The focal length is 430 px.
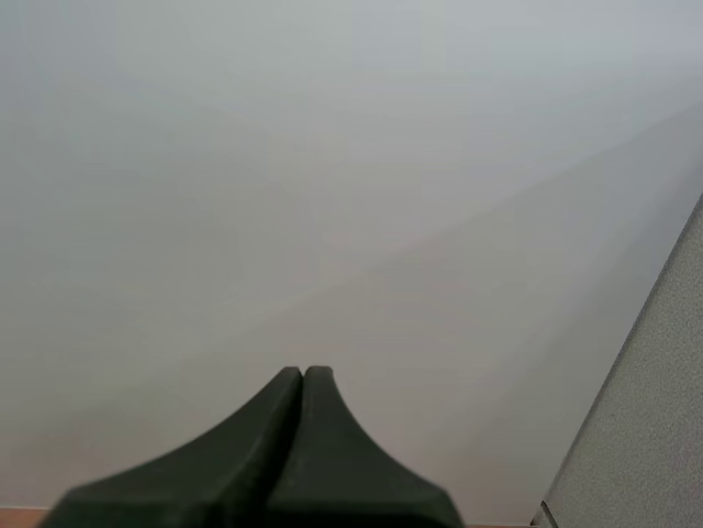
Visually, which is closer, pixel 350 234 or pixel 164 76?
pixel 164 76

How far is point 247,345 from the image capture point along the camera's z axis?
1.492ft

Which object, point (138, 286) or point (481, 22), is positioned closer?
point (481, 22)

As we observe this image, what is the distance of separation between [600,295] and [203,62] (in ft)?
1.502

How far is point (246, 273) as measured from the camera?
416mm

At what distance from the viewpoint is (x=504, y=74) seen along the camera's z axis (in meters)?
0.358

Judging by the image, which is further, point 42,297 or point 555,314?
point 555,314

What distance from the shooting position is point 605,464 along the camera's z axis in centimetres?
52.3

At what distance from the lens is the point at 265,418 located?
81mm

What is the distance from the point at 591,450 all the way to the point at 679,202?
32.7 cm

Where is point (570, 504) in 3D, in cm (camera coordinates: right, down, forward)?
(29.6, 32.3, 57.7)

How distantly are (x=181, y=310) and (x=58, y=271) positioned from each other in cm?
11.6

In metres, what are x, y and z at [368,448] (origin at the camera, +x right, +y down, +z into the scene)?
(0.002, 0.030, 0.071)

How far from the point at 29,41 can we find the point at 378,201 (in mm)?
297

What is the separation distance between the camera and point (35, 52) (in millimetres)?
318

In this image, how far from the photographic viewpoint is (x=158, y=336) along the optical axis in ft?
1.442

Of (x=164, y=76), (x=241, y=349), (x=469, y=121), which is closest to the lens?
(x=164, y=76)

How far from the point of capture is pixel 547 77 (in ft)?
1.190

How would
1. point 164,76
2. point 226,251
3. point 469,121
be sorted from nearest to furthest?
1. point 164,76
2. point 469,121
3. point 226,251

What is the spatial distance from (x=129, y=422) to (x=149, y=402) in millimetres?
43

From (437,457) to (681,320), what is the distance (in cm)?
32.7

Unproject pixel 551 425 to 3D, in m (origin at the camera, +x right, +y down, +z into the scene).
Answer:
(0.260, 0.206, 0.556)

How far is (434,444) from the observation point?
550mm
